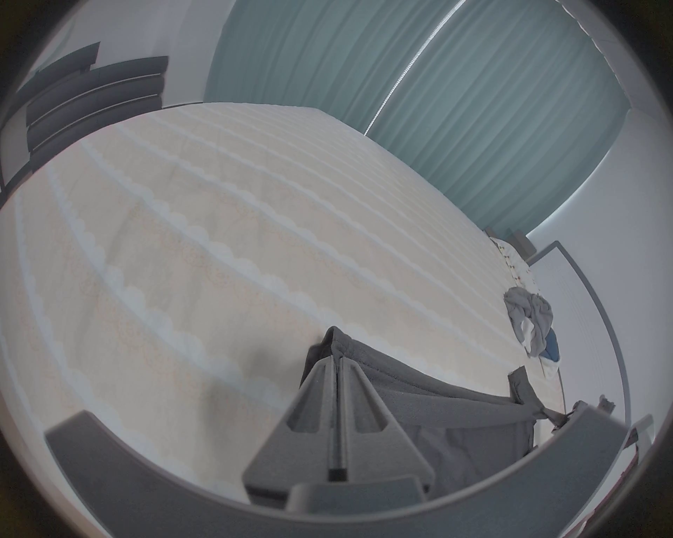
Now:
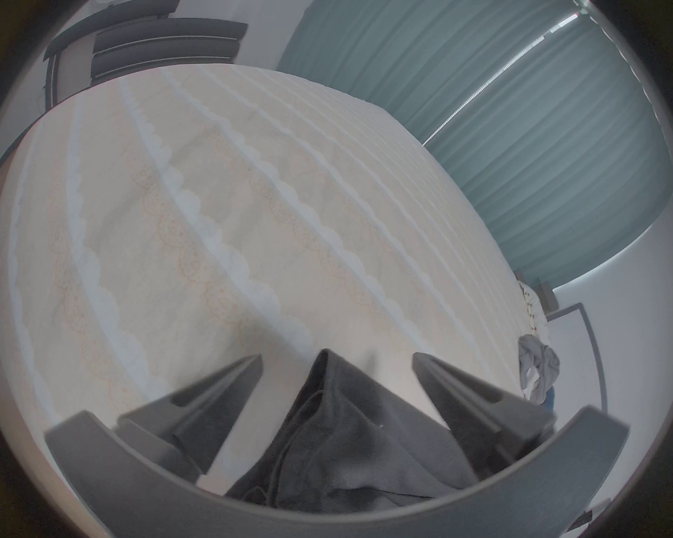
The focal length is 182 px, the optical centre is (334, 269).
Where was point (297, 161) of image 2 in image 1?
[225, 211]
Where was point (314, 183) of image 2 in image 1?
[246, 230]
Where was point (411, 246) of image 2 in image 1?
[363, 256]
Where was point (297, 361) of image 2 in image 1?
[272, 411]
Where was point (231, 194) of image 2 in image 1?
[169, 276]
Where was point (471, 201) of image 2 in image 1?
[425, 174]
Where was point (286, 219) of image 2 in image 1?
[225, 283]
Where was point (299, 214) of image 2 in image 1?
[236, 272]
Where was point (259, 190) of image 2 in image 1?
[193, 261]
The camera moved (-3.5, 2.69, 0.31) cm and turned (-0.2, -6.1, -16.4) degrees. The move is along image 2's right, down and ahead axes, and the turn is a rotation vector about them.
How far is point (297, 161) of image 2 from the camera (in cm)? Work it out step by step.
Match in image 1: (225, 211)
Lens distortion: too large to triangulate
Estimated depth ≈ 17.8 cm
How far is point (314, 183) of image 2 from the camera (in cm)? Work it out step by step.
Match in image 1: (246, 230)
Lens distortion: too large to triangulate
Estimated depth ≈ 17.6 cm
